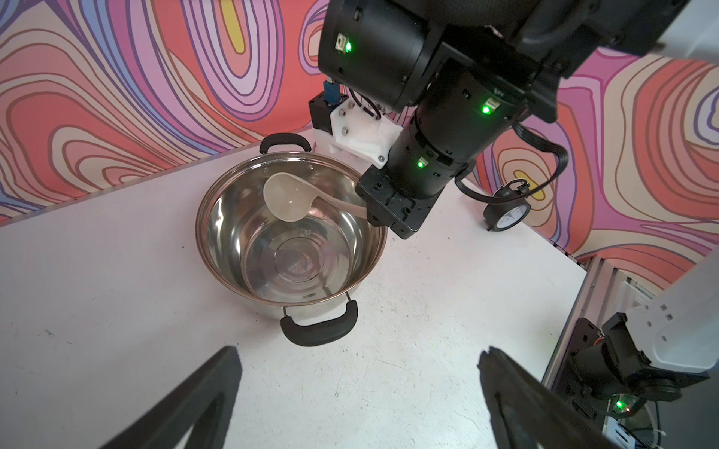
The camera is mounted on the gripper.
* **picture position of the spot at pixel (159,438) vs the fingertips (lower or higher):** lower
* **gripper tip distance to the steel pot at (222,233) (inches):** 13
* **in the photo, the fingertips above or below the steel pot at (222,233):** below
